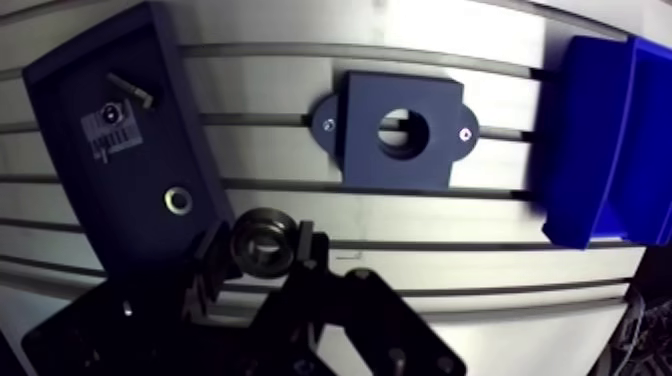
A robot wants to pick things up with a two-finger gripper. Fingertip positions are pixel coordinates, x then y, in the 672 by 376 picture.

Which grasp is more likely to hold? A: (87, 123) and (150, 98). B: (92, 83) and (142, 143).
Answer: B

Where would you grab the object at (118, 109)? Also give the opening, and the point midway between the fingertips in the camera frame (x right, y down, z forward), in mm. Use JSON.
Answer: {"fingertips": [[113, 91], [118, 130]], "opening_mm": 30, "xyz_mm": [-161, -65, 247]}

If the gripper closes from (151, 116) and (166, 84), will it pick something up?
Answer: Yes

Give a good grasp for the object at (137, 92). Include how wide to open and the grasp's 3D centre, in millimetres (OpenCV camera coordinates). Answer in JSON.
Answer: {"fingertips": [[134, 65], [138, 113]], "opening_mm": 35, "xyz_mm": [-140, -78, 240]}

